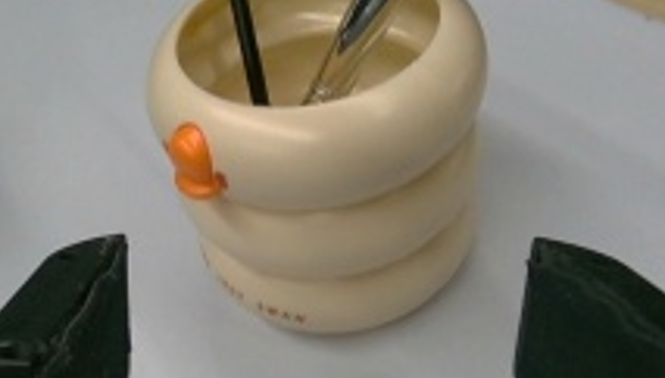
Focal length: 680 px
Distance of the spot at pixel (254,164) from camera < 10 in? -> yes
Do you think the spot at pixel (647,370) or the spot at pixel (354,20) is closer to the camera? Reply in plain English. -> When the spot at pixel (647,370) and the spot at pixel (354,20) are compared by distance to the camera, the closer is the spot at pixel (647,370).
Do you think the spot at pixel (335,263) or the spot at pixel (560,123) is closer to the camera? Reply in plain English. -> Of the spot at pixel (335,263) and the spot at pixel (560,123), the lower depth value goes to the spot at pixel (335,263).
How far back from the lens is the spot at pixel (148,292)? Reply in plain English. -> The picture puts the spot at pixel (148,292) at a depth of 10.5 in.
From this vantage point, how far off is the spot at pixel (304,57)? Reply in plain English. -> The camera sees the spot at pixel (304,57) at a depth of 10.0 in.
